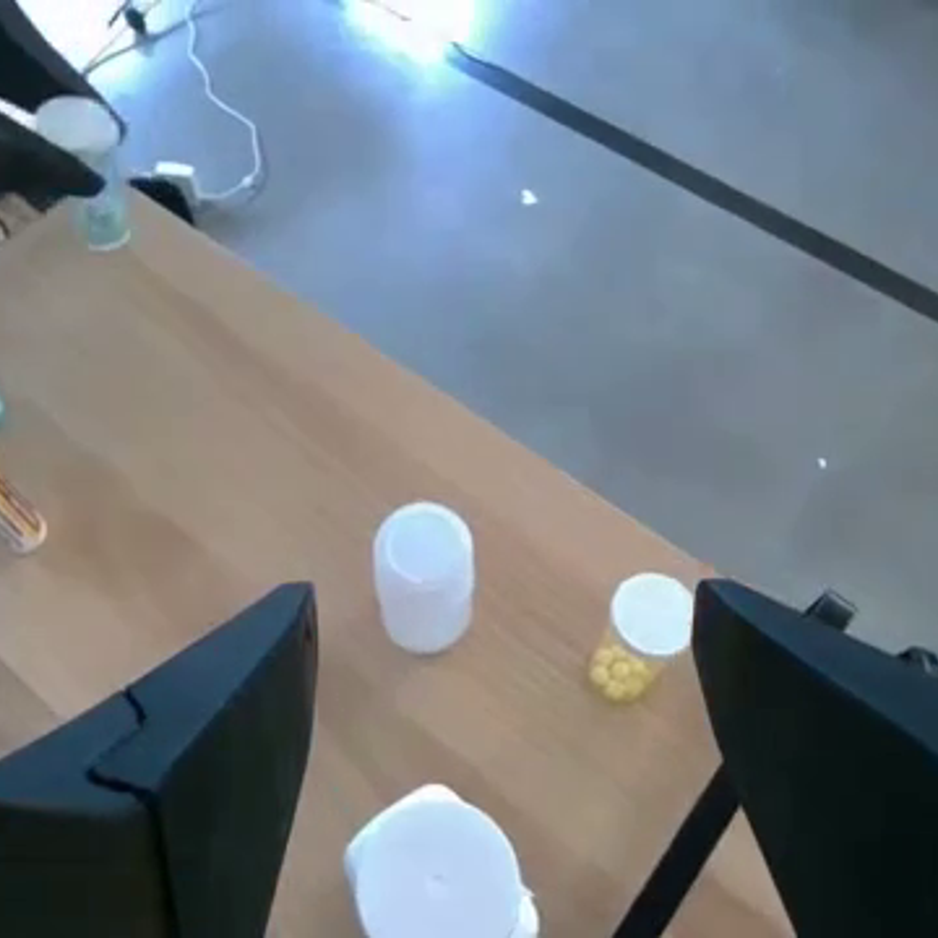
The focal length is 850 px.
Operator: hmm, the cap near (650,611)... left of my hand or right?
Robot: right
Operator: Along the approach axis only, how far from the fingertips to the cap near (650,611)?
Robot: around 13.1 cm
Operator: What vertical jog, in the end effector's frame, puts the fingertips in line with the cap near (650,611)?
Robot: down 7.4 cm
